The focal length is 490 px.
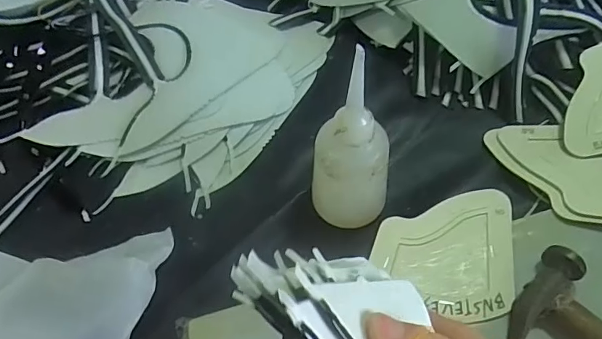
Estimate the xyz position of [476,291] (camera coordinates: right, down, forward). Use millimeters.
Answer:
(134, 93, 373)

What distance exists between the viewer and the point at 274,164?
0.482 metres

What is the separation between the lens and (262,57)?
1.719ft

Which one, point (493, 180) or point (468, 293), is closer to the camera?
point (468, 293)

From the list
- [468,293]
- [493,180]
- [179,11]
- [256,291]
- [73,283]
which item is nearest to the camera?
[256,291]

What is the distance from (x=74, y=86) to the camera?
0.511 metres

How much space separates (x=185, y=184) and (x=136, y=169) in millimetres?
53

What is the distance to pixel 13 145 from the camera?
48.7 cm

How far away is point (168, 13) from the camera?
55.7 cm

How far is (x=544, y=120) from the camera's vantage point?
0.488 m

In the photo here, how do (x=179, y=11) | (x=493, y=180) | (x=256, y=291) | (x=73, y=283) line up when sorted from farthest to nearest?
(x=179, y=11)
(x=493, y=180)
(x=73, y=283)
(x=256, y=291)

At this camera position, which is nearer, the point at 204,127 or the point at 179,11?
the point at 204,127

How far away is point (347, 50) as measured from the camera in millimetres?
558

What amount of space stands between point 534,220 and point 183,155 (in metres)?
0.324

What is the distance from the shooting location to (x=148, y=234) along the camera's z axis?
0.433 m

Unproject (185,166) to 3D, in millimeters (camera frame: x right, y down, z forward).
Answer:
(-111, -3, 468)

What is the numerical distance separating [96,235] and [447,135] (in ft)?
1.131

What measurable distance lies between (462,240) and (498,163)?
10.2 centimetres

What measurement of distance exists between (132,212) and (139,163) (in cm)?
5.2

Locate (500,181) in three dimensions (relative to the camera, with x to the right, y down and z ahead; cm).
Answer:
(18.5, 1.1, 45.3)

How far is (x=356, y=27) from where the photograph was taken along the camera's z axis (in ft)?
1.829

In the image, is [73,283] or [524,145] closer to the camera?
[73,283]

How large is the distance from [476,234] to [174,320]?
255 mm
